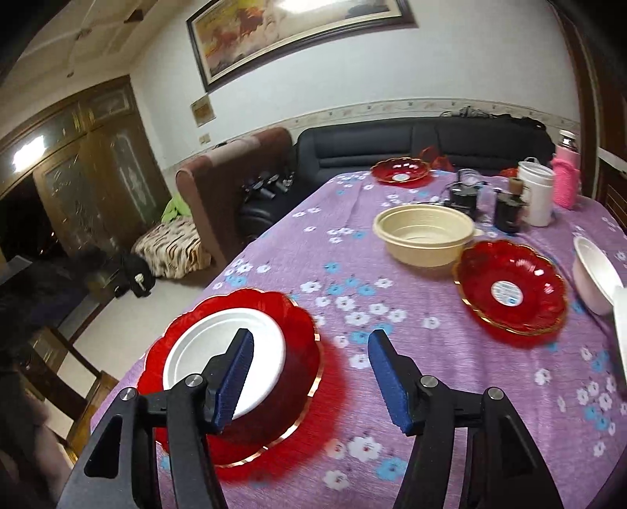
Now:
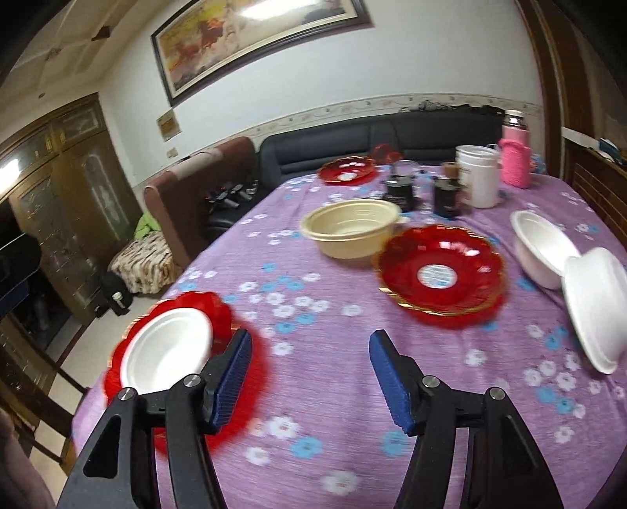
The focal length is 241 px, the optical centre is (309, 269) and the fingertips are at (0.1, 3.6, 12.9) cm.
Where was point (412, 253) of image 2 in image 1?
[485, 268]
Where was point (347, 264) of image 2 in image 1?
[420, 272]
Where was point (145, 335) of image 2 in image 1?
[192, 335]
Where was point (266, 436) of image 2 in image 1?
[346, 458]
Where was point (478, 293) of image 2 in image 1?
[544, 314]
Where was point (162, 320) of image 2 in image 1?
[214, 320]
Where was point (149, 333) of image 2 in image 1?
[197, 333]
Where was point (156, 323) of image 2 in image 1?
[206, 323]
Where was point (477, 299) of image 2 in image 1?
[543, 319]
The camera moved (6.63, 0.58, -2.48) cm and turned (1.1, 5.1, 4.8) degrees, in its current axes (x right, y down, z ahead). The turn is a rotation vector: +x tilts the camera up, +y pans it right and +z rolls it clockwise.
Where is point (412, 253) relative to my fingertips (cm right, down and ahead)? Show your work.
Match in image 1: (485, 268)
Lens distortion: too large to triangulate
Depth by eye ≈ 30.2 cm
Right of the camera ≈ 13.8 cm
Down from the camera ≈ -2.1 cm
Offset = (right, down, depth) - fingertips = (13.8, -2.1, 30.2) - (0.1, 3.6, 12.9) = (13.7, -5.7, 17.3) cm
Between the fingers? no
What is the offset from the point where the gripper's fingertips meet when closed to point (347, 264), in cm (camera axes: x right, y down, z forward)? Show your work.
Match in image 1: (420, 272)
Lens distortion: too large to triangulate
Depth by eye ≈ 33.4 cm
Right of the camera = (x - centre x) × depth / focal length = (347 - 309) × 33.4 / 241 = 5.3 cm
Down from the camera = (y - centre y) × depth / focal length = (264 - 269) × 33.4 / 241 = -0.7 cm
Offset = (right, down, depth) - fingertips = (5.3, -0.7, 33.4) - (0.1, 3.6, 12.9) = (5.2, -4.3, 20.5) cm
Between the fingers? no
